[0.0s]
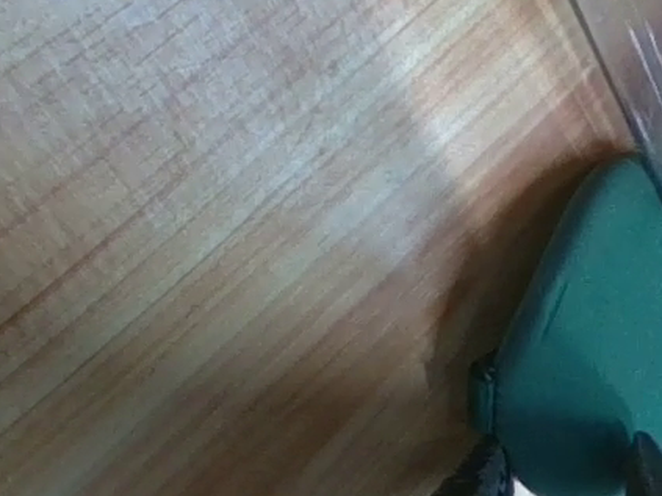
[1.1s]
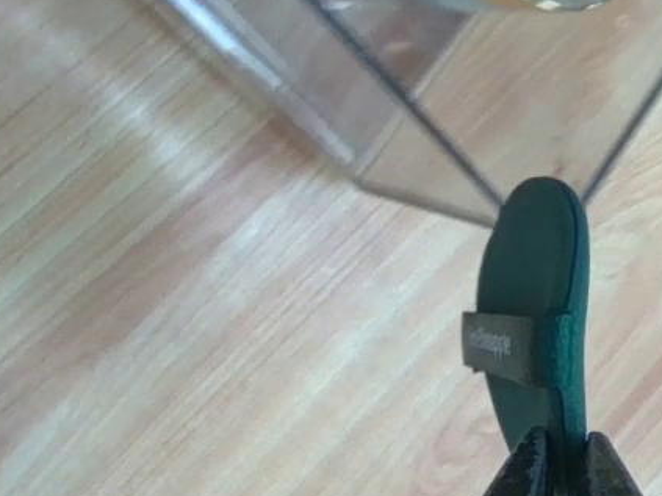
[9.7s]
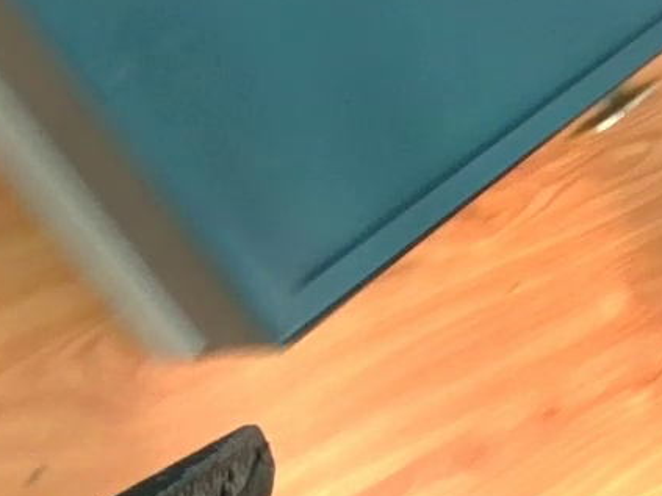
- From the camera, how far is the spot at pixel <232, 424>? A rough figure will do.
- 428 millimetres
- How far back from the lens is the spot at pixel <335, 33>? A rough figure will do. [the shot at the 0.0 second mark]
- 103 millimetres
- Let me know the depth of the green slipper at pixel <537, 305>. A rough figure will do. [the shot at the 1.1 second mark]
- 131 millimetres
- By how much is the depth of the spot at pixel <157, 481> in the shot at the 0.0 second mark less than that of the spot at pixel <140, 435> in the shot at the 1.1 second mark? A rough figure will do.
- 127 millimetres
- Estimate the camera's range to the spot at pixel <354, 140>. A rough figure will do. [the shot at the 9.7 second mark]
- 285 millimetres
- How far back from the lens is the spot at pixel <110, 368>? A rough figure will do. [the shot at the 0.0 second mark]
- 103 millimetres
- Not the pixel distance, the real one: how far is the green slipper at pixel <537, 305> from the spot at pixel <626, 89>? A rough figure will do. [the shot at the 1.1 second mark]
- 174 millimetres
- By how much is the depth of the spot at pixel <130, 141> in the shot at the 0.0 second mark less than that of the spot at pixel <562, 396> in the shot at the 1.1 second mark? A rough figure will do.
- 38 millimetres
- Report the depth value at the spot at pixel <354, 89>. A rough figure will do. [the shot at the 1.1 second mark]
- 250 millimetres
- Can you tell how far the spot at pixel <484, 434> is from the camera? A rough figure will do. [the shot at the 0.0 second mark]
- 138 millimetres
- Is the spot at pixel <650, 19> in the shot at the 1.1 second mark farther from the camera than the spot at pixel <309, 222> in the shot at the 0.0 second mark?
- yes
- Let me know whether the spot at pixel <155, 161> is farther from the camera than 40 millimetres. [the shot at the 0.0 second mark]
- yes
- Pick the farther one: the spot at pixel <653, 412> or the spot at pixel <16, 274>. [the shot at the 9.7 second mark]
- the spot at pixel <653, 412>
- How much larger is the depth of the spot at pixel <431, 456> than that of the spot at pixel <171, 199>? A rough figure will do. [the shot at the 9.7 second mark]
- 190 millimetres
